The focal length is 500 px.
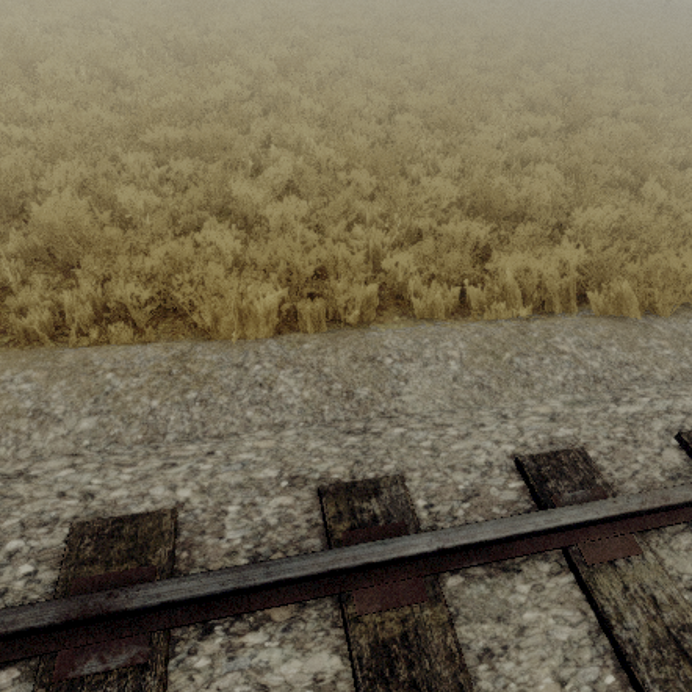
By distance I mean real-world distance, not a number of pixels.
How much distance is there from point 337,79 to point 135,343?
926 centimetres

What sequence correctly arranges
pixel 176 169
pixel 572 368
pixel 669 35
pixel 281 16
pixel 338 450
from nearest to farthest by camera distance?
pixel 338 450 < pixel 572 368 < pixel 176 169 < pixel 281 16 < pixel 669 35

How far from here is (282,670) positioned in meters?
2.29

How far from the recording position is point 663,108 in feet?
37.2

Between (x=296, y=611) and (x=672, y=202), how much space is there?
747 cm

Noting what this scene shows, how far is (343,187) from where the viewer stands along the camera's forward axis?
6.72 meters

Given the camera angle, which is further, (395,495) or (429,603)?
(395,495)

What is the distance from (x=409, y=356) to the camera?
13.1ft

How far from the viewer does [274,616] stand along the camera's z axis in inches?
96.2

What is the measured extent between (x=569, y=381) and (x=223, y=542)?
2.78 meters

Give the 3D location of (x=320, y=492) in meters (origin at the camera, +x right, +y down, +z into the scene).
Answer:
(-0.13, 0.78, 2.84)

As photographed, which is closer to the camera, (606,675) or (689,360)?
(606,675)

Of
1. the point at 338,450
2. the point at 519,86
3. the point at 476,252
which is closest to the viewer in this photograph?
the point at 338,450

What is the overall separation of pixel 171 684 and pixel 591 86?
15.1 meters

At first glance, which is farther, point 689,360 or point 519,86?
point 519,86

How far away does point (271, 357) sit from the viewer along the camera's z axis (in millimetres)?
3858

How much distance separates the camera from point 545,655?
2402 millimetres

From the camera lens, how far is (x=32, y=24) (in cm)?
1136

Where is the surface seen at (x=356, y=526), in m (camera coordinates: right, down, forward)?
(0.06, 0.92, 2.71)

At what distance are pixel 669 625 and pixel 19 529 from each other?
3.18m

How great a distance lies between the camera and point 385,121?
327 inches

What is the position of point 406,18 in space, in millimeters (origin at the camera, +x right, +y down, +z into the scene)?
(2133, -11593, 16494)

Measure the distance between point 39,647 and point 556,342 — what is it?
3872 mm
